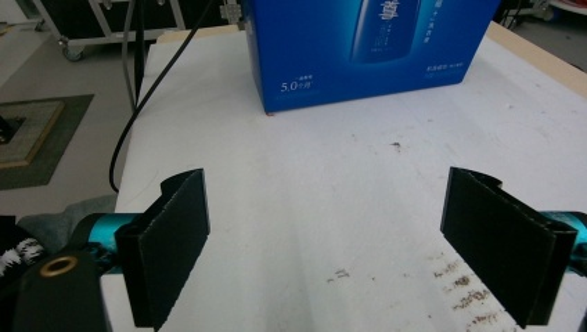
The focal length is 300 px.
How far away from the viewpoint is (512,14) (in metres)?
2.193

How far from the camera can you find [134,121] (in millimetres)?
332

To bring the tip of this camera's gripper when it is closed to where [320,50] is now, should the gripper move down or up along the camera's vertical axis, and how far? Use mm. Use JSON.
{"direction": "up", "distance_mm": 119}

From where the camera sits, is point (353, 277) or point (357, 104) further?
point (357, 104)

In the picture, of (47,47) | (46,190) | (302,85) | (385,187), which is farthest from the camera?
(47,47)

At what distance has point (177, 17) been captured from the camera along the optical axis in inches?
70.69

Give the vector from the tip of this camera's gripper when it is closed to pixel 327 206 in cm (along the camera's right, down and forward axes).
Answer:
(2.0, 2.8, 13.6)

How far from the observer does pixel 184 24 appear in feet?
6.001

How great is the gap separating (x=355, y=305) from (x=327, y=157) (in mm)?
136

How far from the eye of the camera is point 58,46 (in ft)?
6.430

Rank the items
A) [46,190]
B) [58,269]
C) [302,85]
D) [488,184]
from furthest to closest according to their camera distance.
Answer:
[46,190] > [302,85] > [488,184] > [58,269]

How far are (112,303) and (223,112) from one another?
0.211 metres

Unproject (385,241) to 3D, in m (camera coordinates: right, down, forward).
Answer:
(0.070, 0.057, 0.226)

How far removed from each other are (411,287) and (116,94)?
5.670 feet

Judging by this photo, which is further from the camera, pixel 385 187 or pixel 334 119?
pixel 334 119

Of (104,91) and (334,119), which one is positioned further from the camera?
(104,91)

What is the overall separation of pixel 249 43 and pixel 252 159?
0.428 ft

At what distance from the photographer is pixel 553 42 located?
6.577ft

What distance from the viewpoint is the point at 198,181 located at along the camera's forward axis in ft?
0.315

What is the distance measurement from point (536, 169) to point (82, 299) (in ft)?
1.125

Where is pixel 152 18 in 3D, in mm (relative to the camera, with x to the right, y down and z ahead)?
(-832, -874, 1778)

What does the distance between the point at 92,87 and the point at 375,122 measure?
1.767m

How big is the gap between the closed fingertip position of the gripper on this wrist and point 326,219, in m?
0.134

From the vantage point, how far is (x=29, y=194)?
3.630 ft

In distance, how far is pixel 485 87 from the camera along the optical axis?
36.8 cm

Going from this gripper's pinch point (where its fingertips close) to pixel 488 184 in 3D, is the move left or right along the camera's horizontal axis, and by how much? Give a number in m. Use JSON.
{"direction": "right", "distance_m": 0.046}

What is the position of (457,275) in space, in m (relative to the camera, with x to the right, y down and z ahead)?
(0.114, 0.077, 0.207)
